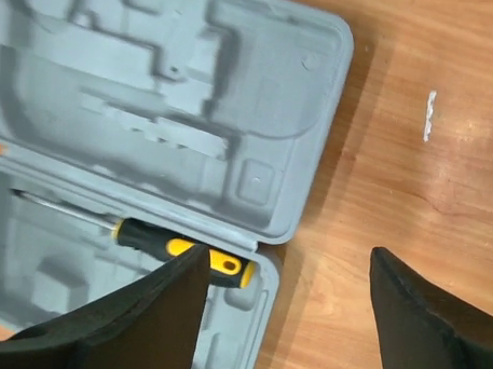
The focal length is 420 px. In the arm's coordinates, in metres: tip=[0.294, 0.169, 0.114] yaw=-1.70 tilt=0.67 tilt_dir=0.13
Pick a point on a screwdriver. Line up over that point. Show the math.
Screwdriver: pixel (231, 270)
Spot straight below the gripper: (327, 199)
Error right in the picture ≈ -0.051 m
Error up in the picture ≈ -0.038 m
Picture right, in the arm's axes = (cos(yaw), sin(yaw)) = (cos(-1.70), sin(-1.70)) = (-0.129, -0.992)
Picture up, in the arm's axes = (-sin(yaw), cos(yaw)) = (0.992, -0.129)
Move = error right * picture right + error up * picture up = -0.051 * (-0.129, -0.992) + (-0.038) * (0.992, -0.129) = (-0.031, 0.055) m
Goal = tip + move = (0.294, 0.169) + (-0.031, 0.055) = (0.263, 0.224) m
Distance to move = sqrt((-0.031)^2 + 0.055^2) = 0.063 m
Already lined up (within 0.02 m)? 0.063 >= 0.02, so no
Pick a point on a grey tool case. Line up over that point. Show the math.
Grey tool case: pixel (162, 94)
Spot straight below the gripper: (327, 199)
Error right in the picture ≈ -0.089 m
Error up in the picture ≈ 0.058 m
Picture right, in the arm's axes = (cos(yaw), sin(yaw)) = (cos(-1.70), sin(-1.70)) = (-0.129, -0.992)
Picture up, in the arm's axes = (-sin(yaw), cos(yaw)) = (0.992, -0.129)
Move = error right * picture right + error up * picture up = -0.089 * (-0.129, -0.992) + 0.058 * (0.992, -0.129) = (0.069, 0.081) m
Goal = tip + move = (0.294, 0.169) + (0.069, 0.081) = (0.363, 0.250) m
Distance to move = sqrt(0.069^2 + 0.081^2) = 0.106 m
Already lined up (within 0.02 m)? 0.106 >= 0.02, so no
